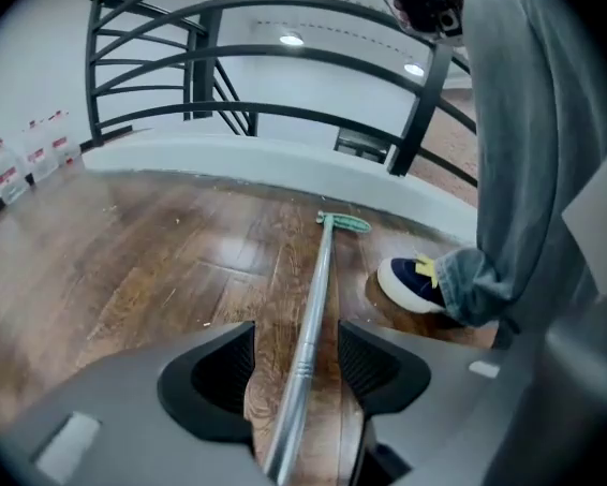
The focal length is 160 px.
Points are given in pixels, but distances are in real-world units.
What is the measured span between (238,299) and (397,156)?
0.588 m

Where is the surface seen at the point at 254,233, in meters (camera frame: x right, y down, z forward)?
(-0.090, -0.018, 0.289)

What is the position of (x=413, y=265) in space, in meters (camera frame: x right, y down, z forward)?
(0.183, 0.036, 0.241)

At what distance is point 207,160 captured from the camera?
0.427m

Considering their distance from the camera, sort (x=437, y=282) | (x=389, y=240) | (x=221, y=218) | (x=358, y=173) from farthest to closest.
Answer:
(x=358, y=173), (x=389, y=240), (x=221, y=218), (x=437, y=282)

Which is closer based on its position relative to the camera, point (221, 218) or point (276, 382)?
point (276, 382)

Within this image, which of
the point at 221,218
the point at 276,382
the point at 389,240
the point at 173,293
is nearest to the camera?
the point at 276,382

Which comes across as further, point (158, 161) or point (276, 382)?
point (158, 161)

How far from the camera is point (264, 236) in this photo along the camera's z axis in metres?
0.287

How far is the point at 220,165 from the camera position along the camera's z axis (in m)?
0.436

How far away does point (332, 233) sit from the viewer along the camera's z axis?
0.337 m

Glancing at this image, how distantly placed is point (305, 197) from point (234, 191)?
0.190m

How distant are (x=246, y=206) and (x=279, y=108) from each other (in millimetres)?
314

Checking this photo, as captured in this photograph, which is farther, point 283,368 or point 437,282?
point 437,282

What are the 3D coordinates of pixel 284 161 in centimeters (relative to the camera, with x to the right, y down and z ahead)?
(-5.1, -23.1, 42.9)

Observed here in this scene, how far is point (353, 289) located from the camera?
0.783ft

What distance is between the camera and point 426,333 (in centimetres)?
19.9

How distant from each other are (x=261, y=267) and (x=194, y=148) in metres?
0.468

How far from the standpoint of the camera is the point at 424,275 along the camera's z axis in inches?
8.89

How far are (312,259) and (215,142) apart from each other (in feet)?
1.516

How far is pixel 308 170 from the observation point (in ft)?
1.442

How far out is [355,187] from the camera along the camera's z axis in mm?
459

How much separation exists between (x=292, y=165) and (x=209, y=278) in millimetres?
370
